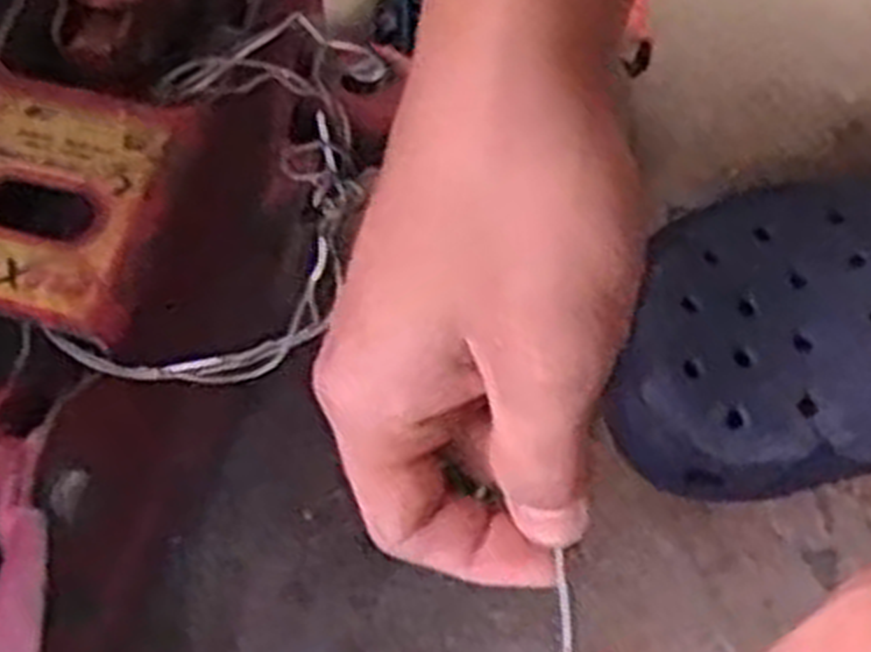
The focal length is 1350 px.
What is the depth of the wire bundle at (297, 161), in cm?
43.4
